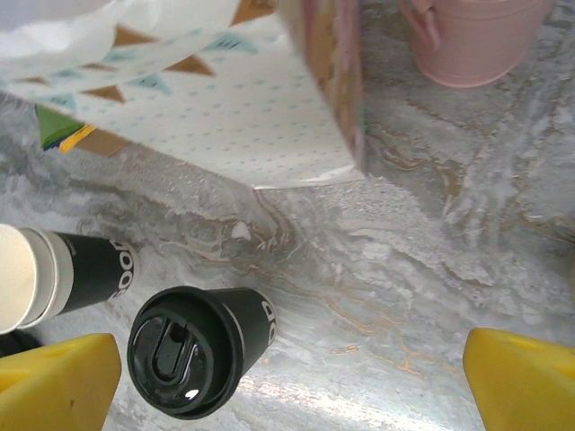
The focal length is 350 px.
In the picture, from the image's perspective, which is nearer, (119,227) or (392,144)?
(392,144)

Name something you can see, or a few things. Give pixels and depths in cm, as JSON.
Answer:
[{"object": "pink bucket", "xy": [472, 40], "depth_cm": 22.7}]

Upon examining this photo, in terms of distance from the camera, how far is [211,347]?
0.218 meters

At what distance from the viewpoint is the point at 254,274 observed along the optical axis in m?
0.346

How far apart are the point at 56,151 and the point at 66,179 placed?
43mm

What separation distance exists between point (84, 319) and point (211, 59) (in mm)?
415

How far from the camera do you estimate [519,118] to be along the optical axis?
278 millimetres

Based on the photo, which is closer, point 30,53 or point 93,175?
point 30,53

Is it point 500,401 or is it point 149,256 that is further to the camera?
point 149,256

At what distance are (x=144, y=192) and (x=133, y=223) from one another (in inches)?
1.47

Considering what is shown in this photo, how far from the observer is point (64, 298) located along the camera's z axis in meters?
0.297

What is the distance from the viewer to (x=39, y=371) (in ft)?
0.229

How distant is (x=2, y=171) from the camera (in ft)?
1.588

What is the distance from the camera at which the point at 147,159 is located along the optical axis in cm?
40.0

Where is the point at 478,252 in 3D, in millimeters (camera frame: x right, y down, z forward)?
(153, 30, 282)

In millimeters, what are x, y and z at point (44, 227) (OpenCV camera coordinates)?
(-315, 15, 449)

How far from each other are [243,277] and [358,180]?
0.483 ft

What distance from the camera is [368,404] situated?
0.302 meters
